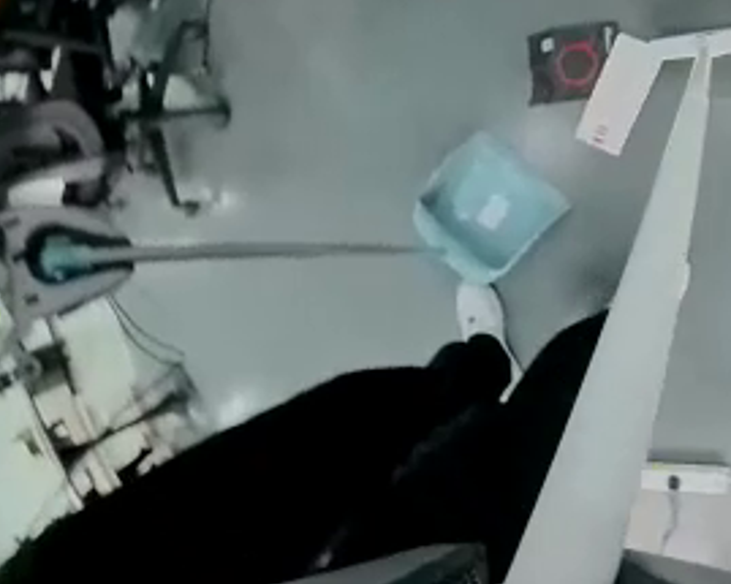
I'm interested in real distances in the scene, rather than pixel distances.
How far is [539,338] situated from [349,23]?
36.58 inches

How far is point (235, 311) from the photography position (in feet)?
5.469

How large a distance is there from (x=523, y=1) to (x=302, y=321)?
1.071 metres

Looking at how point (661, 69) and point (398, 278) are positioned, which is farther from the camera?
point (398, 278)

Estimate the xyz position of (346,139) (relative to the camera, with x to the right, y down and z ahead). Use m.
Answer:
(-0.062, -0.394, 1.097)

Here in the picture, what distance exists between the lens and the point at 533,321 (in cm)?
82.7

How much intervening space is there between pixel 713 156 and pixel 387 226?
0.749 m

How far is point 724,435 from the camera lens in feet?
1.867

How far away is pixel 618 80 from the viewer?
2.018 feet

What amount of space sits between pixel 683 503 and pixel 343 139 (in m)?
1.236

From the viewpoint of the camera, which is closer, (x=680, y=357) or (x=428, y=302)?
(x=680, y=357)

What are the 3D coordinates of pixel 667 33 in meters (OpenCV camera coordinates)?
(0.474, -0.482, 0.532)

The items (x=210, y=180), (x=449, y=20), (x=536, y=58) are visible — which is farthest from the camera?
(x=210, y=180)

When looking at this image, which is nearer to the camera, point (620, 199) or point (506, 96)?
point (620, 199)

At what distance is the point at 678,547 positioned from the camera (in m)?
0.663

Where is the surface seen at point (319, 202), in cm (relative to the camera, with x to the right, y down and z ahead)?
(-13.3, -25.0, 120.9)

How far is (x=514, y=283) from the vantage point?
2.765 ft

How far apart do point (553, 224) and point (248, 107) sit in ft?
3.503

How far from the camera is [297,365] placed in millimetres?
1466

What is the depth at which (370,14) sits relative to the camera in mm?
976

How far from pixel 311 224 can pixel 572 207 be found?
0.759m

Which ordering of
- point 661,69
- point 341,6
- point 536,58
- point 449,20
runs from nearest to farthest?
point 661,69, point 536,58, point 449,20, point 341,6

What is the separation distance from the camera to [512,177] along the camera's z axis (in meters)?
0.800
